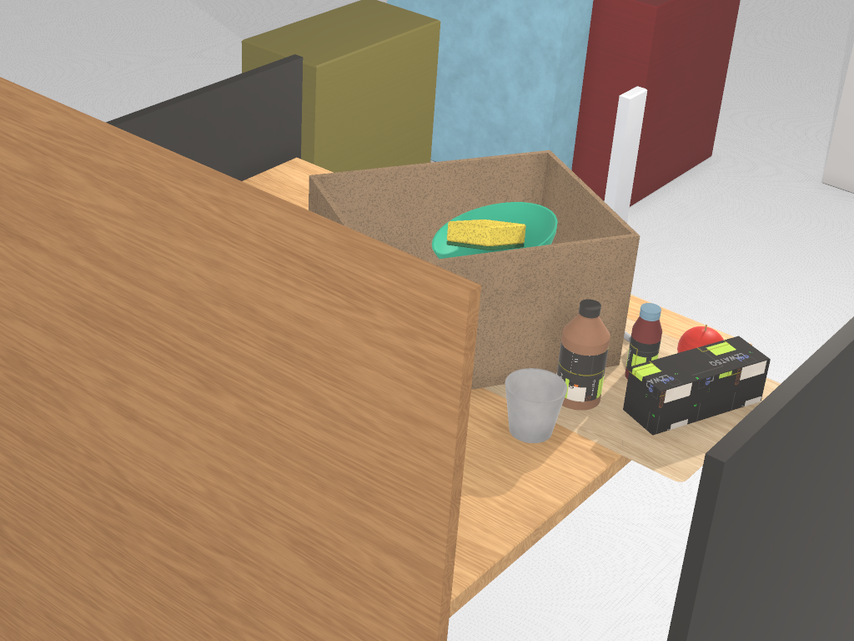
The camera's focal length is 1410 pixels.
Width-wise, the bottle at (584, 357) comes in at 0.07 m.
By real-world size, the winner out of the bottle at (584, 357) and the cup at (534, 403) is the bottle.
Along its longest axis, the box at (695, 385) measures 0.22 m.
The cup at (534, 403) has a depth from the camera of 1.89 m.
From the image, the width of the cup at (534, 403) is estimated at 0.07 m.
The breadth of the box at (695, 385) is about 0.10 m.
